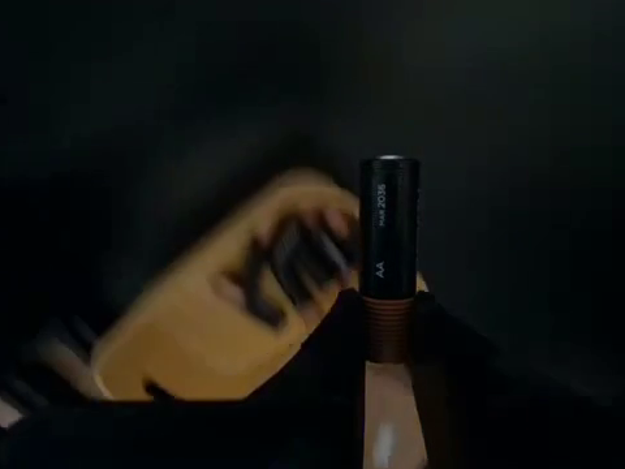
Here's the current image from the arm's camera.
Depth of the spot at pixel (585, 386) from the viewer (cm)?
33.1 cm
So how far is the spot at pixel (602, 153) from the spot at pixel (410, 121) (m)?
0.125 m
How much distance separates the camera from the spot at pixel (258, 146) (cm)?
22.7 cm
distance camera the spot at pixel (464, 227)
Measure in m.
0.257 m
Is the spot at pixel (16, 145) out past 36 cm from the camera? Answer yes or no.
No
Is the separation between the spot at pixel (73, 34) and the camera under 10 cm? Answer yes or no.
No
